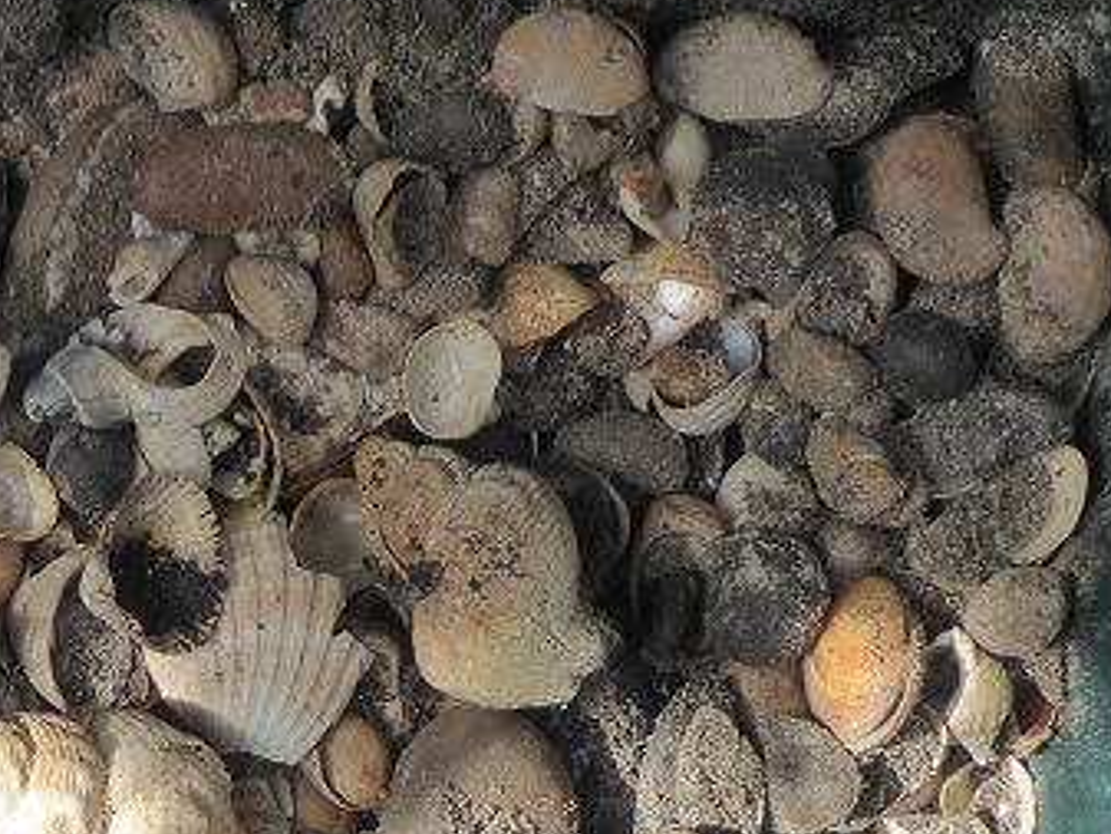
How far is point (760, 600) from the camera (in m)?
0.863
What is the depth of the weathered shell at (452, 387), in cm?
95.7
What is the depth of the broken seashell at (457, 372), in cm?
95.7
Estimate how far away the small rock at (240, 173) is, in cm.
86.2
